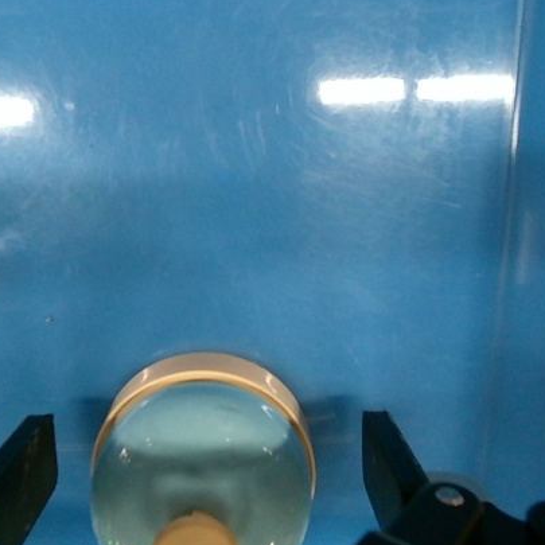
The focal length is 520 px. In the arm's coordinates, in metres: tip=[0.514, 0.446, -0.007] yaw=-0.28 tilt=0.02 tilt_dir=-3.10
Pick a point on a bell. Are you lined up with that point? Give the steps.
Bell: pixel (203, 446)
Where the gripper would land: (208, 421)
Error right in the image: about 0.002 m
Error up in the image: about 0.011 m, ignoring height (the point only appears below the landing spot because of the viewpoint)
Image right, in the arm's axes = (cos(yaw), sin(yaw)) = (cos(-0.28), sin(-0.28)) = (0.961, -0.276)
Image up, in the arm's axes = (-sin(yaw), cos(yaw)) = (0.276, 0.961)
Move = error right * image right + error up * image up = 0.002 * (0.961, -0.276) + 0.011 * (0.276, 0.961) = (0.005, 0.010) m
Target = tip + move = (0.514, 0.446) + (0.005, 0.010) = (0.519, 0.456) m
Length of the move = sqrt(0.005^2 + 0.010^2) = 0.011 m
Lined up (within 0.02 m)? 0.011 < 0.02, so yes
